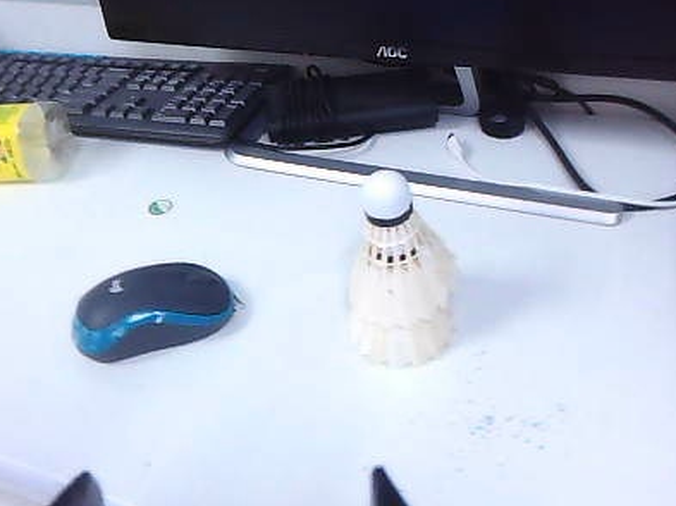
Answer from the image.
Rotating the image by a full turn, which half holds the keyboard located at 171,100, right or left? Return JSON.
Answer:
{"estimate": "left"}
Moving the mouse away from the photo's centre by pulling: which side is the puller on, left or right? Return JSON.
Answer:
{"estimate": "left"}
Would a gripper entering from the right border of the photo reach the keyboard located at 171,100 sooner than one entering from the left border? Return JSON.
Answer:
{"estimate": "no"}
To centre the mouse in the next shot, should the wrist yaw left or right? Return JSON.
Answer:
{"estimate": "left"}
